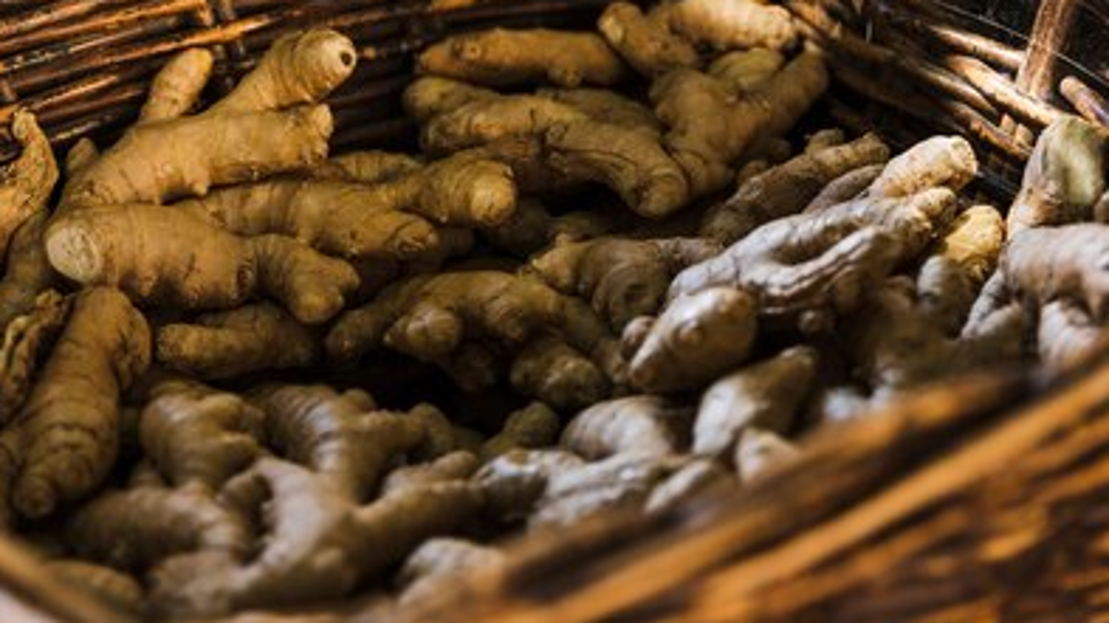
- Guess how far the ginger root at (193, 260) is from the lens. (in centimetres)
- Around 84.7 cm.
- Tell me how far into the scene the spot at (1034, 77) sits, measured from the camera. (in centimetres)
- Around 87.7 cm.
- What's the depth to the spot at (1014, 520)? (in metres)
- Around 0.603 m.
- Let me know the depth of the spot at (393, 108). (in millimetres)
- Around 980 mm.
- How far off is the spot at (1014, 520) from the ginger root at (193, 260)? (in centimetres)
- Around 36.3 cm.
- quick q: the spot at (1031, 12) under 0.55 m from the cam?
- No.
